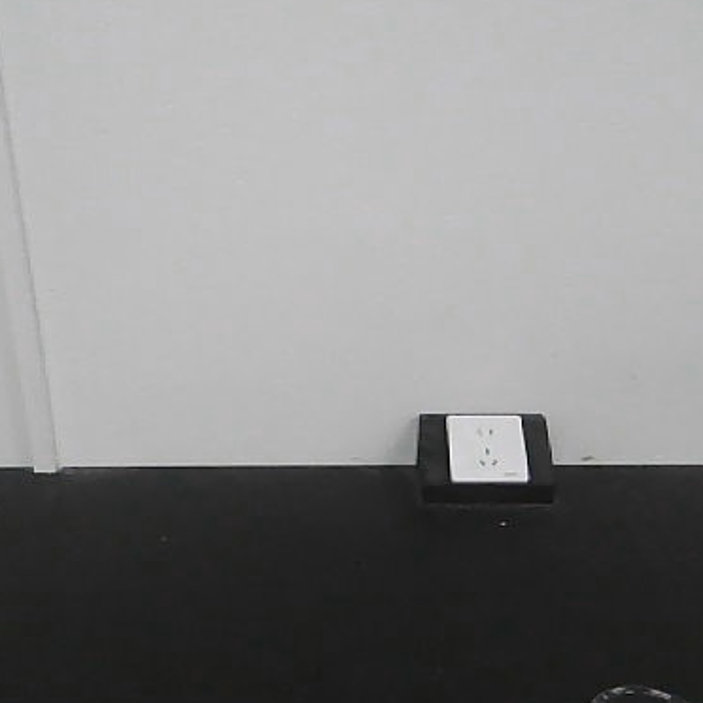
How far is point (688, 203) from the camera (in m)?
0.989
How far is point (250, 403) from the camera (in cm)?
107.3
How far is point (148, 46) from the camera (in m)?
0.913
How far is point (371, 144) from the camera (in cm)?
94.9
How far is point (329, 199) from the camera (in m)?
0.975
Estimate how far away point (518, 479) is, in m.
1.011
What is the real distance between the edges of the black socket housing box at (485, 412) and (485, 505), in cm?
10.8
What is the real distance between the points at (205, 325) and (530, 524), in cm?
41.5
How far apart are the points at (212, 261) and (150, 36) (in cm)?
22.8
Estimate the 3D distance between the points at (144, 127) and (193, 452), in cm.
36.9
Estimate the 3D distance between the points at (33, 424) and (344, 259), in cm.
40.7
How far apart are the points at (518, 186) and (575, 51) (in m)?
0.138
